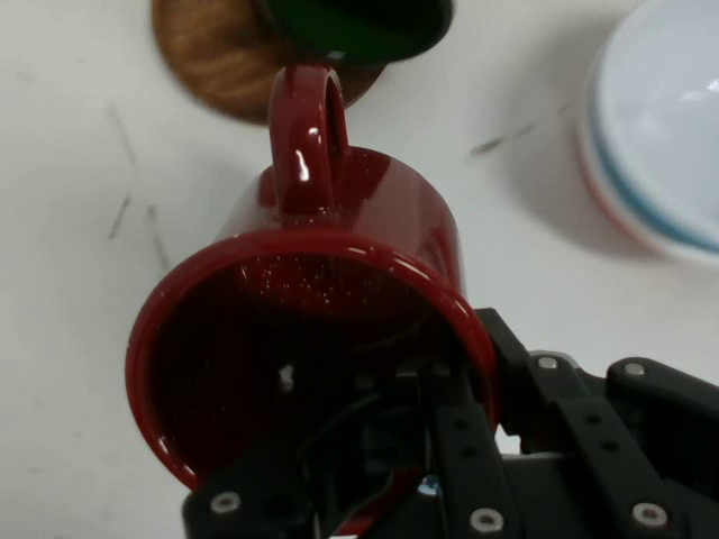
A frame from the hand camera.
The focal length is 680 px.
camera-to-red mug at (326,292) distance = 22cm.
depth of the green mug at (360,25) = 35cm.
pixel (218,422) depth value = 20cm.
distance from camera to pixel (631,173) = 36cm.
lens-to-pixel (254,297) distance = 22cm.
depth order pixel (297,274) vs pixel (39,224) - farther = Pixel (39,224).
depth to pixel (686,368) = 40cm.
